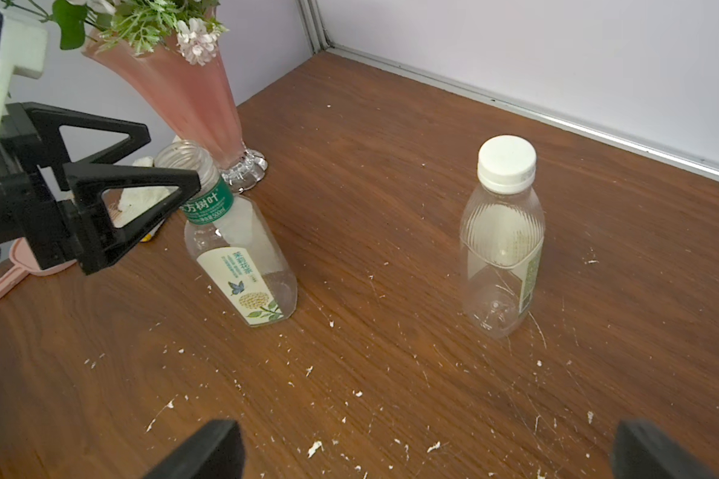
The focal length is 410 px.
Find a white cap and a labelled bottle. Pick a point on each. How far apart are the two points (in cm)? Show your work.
White cap: pixel (504, 153), depth ≈ 29.2 cm
Labelled bottle: pixel (504, 224), depth ≈ 31.0 cm
Difference in the image plane ≈ 4.8 cm
Depth difference = 31.0 - 29.2 = 1.8 cm
Straight-line distance = √(difference in the image plane² + depth difference²) = √(4.8² + 1.8²) = 5.1 cm
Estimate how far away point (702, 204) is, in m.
0.505
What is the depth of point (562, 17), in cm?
52.8
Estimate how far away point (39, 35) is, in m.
0.248
